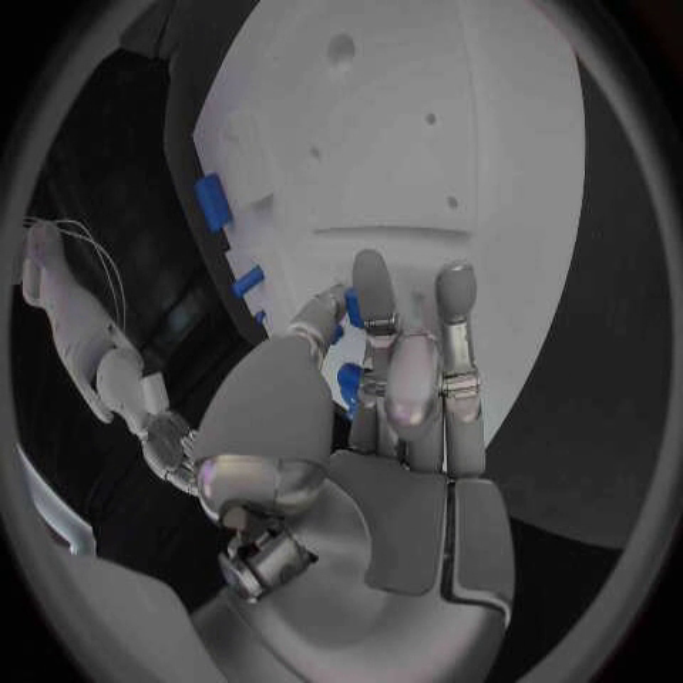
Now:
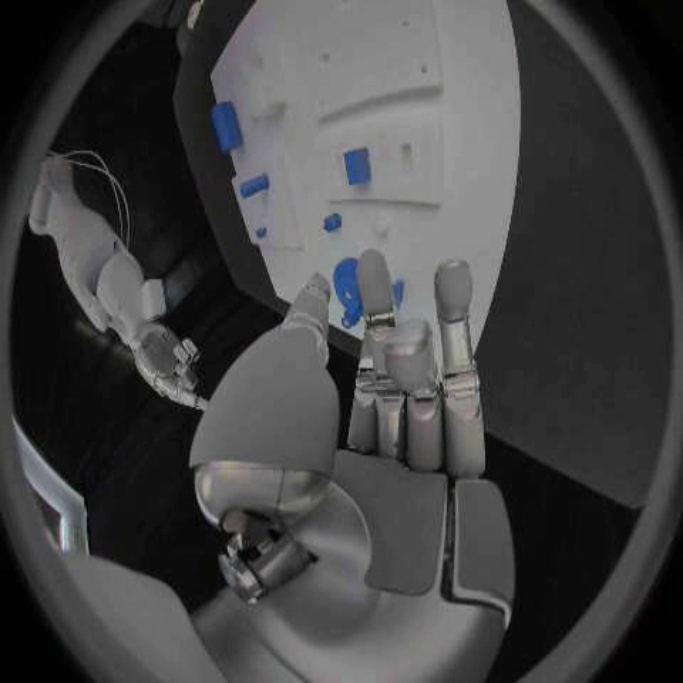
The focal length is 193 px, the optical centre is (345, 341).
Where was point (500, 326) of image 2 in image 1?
[503, 445]
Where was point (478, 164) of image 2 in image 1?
[504, 321]
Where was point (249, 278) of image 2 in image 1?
[252, 334]
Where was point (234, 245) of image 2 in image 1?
[235, 302]
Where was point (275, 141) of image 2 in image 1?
[266, 230]
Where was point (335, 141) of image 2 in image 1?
[333, 259]
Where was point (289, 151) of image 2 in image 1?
[283, 247]
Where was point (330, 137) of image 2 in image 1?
[328, 252]
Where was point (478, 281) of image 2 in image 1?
[486, 414]
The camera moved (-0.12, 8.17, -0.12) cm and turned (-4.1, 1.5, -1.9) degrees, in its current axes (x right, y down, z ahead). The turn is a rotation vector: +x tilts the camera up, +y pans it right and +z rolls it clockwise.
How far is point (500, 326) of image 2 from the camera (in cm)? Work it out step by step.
Match in image 1: (503, 445)
Lens distortion: too large to triangulate
Estimated depth ≈ 14.1 cm
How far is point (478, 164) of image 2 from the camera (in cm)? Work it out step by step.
Match in image 1: (504, 321)
Lens distortion: too large to triangulate
Estimated depth ≈ 8.9 cm
